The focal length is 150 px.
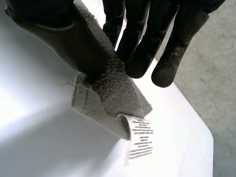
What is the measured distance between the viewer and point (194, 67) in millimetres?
635

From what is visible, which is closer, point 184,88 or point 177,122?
point 177,122

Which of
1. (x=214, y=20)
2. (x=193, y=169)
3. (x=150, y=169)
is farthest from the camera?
(x=214, y=20)

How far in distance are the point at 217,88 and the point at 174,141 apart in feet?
1.152

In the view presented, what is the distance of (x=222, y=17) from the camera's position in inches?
21.25

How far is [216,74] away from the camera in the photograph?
599 mm

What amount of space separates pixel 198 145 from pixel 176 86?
28.1cm

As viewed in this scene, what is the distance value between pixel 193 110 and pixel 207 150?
0.620 ft

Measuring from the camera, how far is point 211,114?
2.124 ft

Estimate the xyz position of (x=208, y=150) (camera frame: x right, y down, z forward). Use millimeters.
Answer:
(347, 241, 544)

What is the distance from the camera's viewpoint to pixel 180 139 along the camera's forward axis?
1.493 ft

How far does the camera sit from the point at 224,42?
556 millimetres

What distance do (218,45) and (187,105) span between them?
0.902 ft

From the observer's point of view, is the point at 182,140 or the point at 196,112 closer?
the point at 182,140

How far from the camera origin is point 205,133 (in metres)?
0.612

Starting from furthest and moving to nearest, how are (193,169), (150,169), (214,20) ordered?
(214,20) > (193,169) > (150,169)

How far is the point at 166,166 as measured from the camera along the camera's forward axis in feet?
1.145

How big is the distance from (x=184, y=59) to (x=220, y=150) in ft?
1.484

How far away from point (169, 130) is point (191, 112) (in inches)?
10.36

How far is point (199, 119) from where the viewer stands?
649 mm

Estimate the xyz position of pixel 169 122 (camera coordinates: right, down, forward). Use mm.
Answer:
(170, 114, 471)

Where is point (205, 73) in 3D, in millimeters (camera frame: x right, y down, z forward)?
(381, -58, 620)
